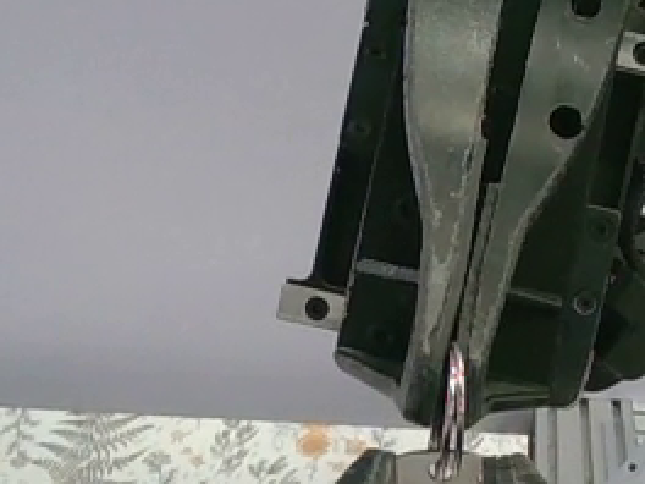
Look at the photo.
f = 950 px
Seen from the camera, the spot at column 582, row 125 lies at a depth of 20.1 cm.
For the spot at column 553, row 253 versus the spot at column 84, row 338, the deeper object is the spot at column 84, row 338.
The estimated depth of the spot at column 118, row 433 from the camera is 87.0 cm.
